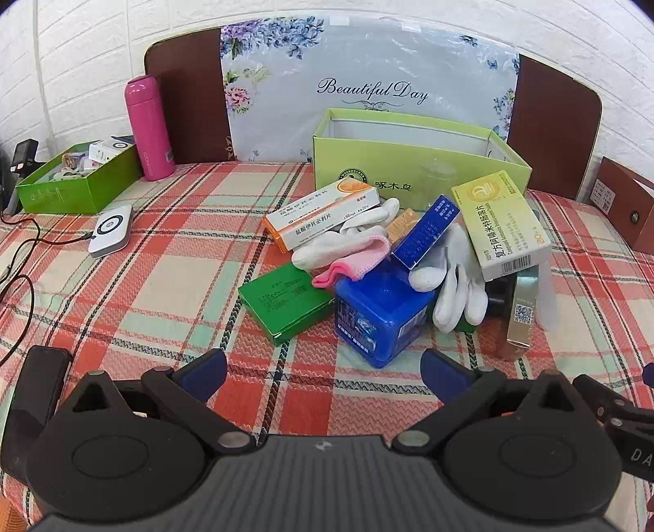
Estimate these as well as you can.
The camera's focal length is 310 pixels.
The surface at (x=218, y=114) or the cloth at (x=164, y=295), farther from camera?
A) the cloth at (x=164, y=295)
B) the surface at (x=218, y=114)
B)
am i right that the surface at (x=265, y=327) is further from camera than the surface at (x=221, y=258)
A) No
B) Yes
A)
Can you tell how far the surface at (x=282, y=332) is from the camera?
A) 19.5 inches
B) 4.1 inches
C) 9.0 inches
D) 1.9 inches
C)
How far off is the surface at (x=355, y=432) from whoever took this picture?
A) 12.9 inches
B) 7.2 inches
B)
